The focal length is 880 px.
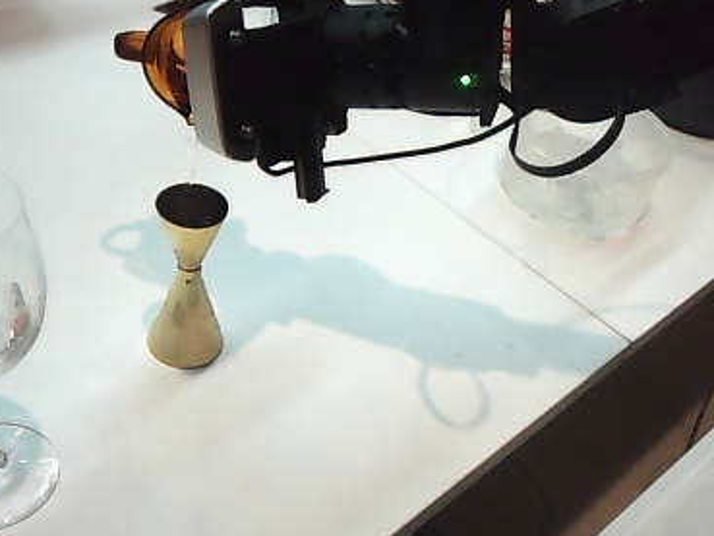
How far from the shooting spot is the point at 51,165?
0.74 metres

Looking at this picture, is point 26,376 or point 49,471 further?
point 26,376

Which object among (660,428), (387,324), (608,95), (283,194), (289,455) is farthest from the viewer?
(660,428)

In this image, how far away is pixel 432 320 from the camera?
68.5 cm

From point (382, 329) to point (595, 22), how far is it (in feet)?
0.99

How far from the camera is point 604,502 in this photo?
4.859 ft

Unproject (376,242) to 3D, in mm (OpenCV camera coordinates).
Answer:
(16, -21, 744)

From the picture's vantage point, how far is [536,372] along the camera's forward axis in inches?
26.07

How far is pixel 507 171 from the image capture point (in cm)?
83.8

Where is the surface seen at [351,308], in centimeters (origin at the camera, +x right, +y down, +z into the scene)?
(-0.4, 3.2, 67.8)

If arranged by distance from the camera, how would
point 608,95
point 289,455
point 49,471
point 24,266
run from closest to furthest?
1. point 24,266
2. point 608,95
3. point 49,471
4. point 289,455

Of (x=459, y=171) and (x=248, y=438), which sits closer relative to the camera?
(x=248, y=438)

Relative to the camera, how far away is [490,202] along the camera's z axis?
82.0 centimetres

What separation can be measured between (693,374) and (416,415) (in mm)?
1314

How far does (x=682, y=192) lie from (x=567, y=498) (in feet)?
2.45

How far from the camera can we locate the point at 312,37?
48.3 centimetres

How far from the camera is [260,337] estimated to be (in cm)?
63.9

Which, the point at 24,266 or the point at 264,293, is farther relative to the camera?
the point at 264,293

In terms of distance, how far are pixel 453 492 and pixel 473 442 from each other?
4.3 centimetres

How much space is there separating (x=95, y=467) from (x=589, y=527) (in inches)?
43.24

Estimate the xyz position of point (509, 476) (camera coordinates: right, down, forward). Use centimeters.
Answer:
(26.3, 36.0, 148.7)

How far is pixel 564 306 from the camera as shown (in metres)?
0.72

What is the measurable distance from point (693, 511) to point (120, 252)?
46.0cm
